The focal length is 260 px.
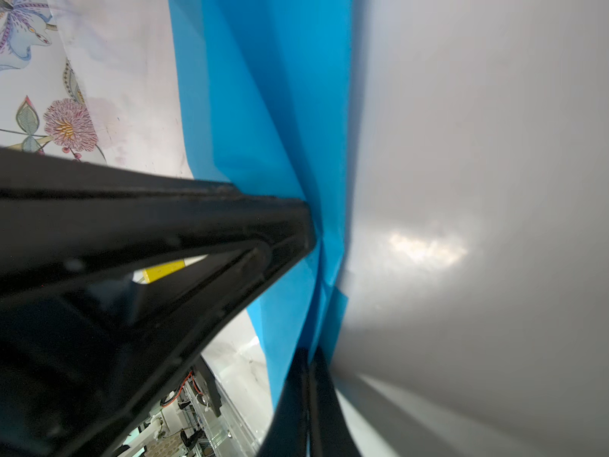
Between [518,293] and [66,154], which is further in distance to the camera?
[66,154]

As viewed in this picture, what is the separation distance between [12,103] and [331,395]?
676 mm

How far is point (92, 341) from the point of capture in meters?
0.064

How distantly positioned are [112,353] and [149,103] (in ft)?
0.463

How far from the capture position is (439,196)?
0.144 ft

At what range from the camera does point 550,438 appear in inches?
1.77

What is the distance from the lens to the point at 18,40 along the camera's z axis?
42.2 centimetres

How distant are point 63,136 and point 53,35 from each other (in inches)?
6.51

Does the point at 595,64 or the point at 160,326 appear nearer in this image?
the point at 595,64

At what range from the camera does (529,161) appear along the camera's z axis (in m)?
0.033

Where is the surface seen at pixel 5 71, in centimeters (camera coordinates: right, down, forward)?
(-50.6, -25.0, 42.1)

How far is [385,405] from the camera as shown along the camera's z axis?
7.7 centimetres

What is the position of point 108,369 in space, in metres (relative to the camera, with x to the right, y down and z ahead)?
(-0.049, 0.033, 0.065)

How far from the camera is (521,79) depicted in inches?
1.22

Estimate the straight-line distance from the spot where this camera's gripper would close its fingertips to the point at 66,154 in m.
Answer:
0.636

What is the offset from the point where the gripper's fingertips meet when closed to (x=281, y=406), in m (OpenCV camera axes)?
(-0.006, -0.003, -0.028)

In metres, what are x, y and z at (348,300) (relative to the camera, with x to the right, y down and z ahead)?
(0.012, 0.019, 0.073)

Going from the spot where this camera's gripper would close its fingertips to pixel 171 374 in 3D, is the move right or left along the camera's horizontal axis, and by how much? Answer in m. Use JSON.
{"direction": "left", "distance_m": 0.034}

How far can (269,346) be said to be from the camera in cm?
11.7

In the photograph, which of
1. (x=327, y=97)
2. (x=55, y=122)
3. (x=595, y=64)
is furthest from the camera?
(x=55, y=122)

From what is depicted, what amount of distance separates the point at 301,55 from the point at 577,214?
0.050 metres

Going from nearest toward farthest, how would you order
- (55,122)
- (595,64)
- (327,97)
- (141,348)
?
(595,64) → (327,97) → (141,348) → (55,122)

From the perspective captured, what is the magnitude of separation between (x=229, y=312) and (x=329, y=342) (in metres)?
0.037

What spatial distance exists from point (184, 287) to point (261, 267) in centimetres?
2.7

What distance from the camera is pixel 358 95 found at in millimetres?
48

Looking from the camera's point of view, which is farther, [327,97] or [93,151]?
[93,151]

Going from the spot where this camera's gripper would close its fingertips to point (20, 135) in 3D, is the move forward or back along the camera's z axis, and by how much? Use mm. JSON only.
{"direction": "forward", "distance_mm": 353}
